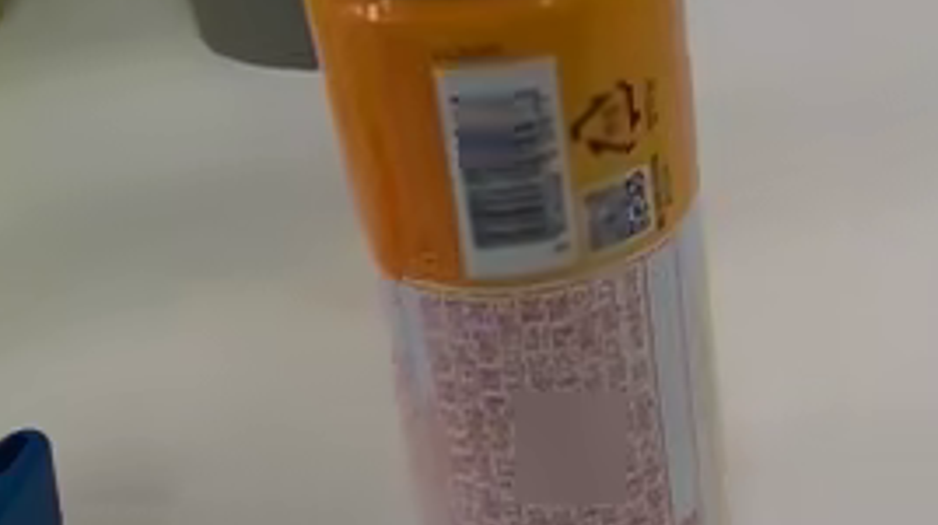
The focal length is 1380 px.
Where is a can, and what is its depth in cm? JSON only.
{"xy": [509, 92], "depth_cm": 17.1}
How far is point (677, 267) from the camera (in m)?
0.196
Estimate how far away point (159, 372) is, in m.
0.325
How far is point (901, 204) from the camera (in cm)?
35.3
